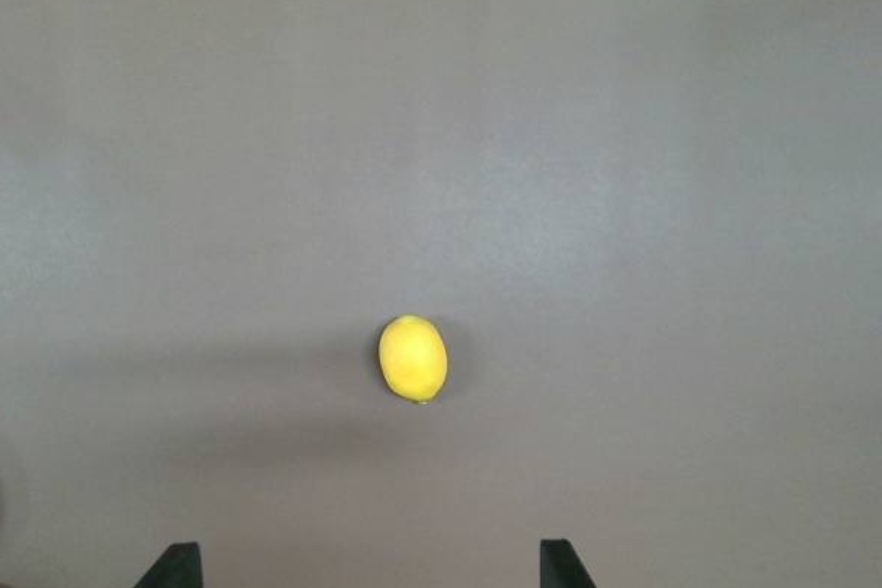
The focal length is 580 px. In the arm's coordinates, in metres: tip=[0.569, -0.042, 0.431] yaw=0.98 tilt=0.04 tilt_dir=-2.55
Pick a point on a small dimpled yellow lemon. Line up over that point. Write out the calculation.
Small dimpled yellow lemon: pixel (413, 357)
Spot straight below the gripper: (411, 361)
Gap right in the image ~ 0.001 m
Gap up in the image ~ 0.004 m
Image right, in the arm's axes = (cos(yaw), sin(yaw)) = (cos(0.98), sin(0.98)) = (0.557, 0.830)
Image up, in the arm's axes = (-sin(yaw), cos(yaw)) = (-0.830, 0.557)
Move = gap right * image right + gap up * image up = 0.001 * (0.557, 0.830) + 0.004 * (-0.830, 0.557) = (-0.003, 0.003) m
New position = tip + move = (0.569, -0.042) + (-0.003, 0.003) = (0.566, -0.039) m
Distance to move = sqrt((-0.003)**2 + 0.003**2) = 0.004 m
Lined up before moving (within 0.02 m)? 0.004 < 0.02, so yes
